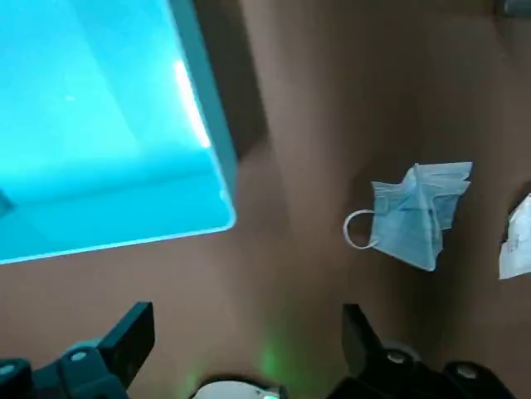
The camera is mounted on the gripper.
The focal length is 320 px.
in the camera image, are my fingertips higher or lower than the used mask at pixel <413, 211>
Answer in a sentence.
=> The fingertips are lower in the camera image.
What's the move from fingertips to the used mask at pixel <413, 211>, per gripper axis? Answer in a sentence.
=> I can touch the used mask at pixel <413, 211> with my fingertips by moving 6.6 inches right, 0.7 inches up and 8.1 inches forward.
